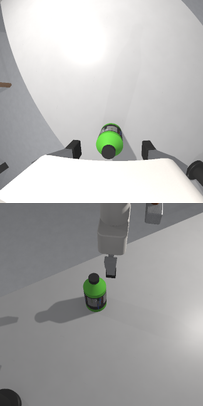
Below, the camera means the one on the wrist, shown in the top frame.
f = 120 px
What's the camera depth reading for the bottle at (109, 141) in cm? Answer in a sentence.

The distance between the lens and the bottle at (109, 141) is 26.5 cm.

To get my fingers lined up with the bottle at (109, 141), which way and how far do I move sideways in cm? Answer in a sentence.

The TCP must translate sideways to align with the bottle at (109, 141), by 0.9 cm to the left.

